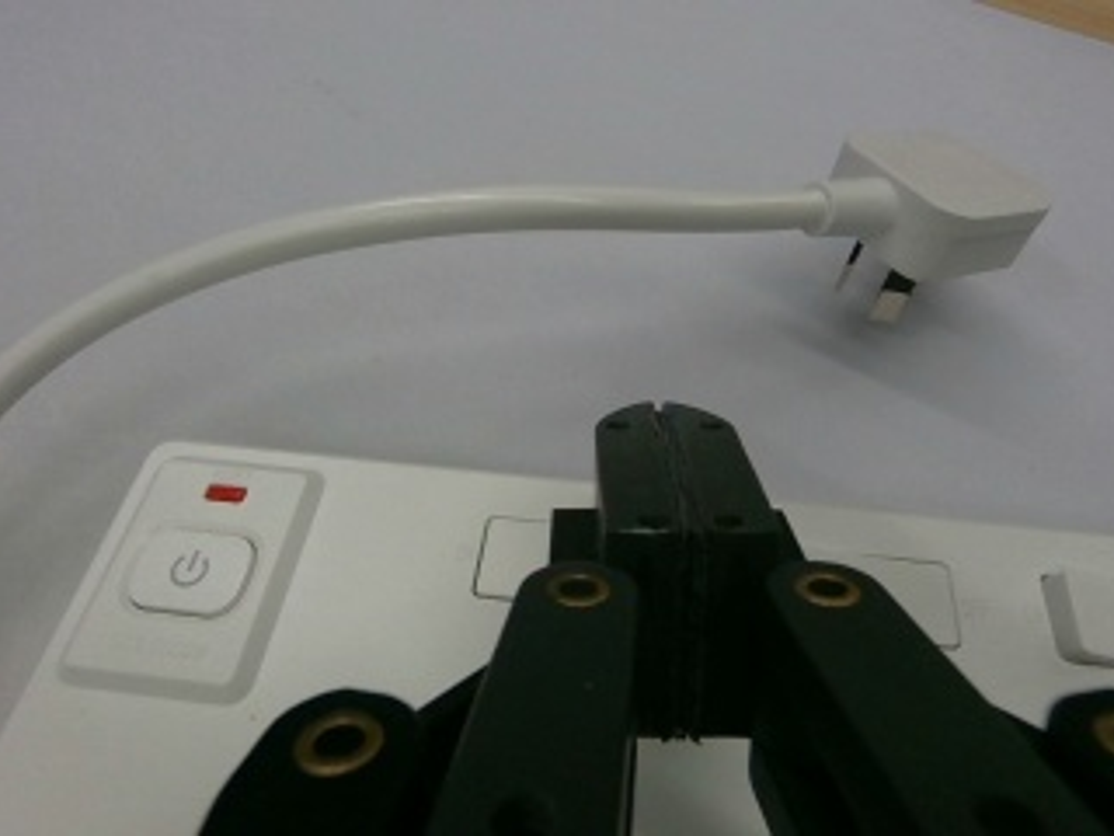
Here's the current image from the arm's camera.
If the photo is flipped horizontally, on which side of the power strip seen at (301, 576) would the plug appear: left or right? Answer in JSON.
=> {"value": "left"}
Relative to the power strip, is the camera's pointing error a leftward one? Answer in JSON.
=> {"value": "no"}
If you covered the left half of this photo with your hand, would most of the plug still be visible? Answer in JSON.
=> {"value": "yes"}
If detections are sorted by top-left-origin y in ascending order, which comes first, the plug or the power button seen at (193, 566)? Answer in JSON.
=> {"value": "the plug"}
